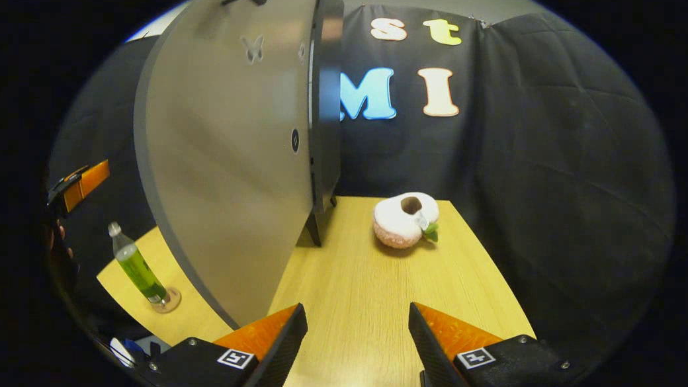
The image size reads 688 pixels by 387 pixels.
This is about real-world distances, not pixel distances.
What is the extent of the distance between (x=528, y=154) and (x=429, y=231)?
53.9cm

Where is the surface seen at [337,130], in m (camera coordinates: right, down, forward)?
(-0.021, -0.221, 0.623)

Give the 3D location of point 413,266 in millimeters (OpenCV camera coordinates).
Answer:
(150, 176, 409)

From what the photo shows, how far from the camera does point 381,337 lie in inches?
9.82

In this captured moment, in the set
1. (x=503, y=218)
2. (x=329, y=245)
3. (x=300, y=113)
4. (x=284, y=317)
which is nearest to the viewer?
(x=284, y=317)

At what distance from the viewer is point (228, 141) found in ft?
0.497

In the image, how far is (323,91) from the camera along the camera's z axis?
0.399 meters

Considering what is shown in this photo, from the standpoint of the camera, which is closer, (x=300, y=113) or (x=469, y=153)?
(x=300, y=113)

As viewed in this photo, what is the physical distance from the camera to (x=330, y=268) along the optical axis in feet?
1.361

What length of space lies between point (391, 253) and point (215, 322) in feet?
1.377

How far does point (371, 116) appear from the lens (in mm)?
798

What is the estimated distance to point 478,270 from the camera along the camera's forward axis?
369mm

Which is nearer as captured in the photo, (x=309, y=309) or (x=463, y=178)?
(x=309, y=309)

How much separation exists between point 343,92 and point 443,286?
0.849 m

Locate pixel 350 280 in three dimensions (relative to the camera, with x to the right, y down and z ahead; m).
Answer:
(0.012, 0.193, 0.381)

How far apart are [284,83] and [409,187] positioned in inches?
27.58

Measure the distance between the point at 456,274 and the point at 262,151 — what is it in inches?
17.22

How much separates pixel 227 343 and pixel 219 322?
0.307 meters

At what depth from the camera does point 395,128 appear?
79.6cm

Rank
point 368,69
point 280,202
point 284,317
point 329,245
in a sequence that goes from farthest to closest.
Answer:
1. point 368,69
2. point 329,245
3. point 280,202
4. point 284,317

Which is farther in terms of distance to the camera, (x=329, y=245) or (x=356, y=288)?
(x=329, y=245)

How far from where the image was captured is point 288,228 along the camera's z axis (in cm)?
29.1

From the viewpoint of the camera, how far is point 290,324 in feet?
0.343
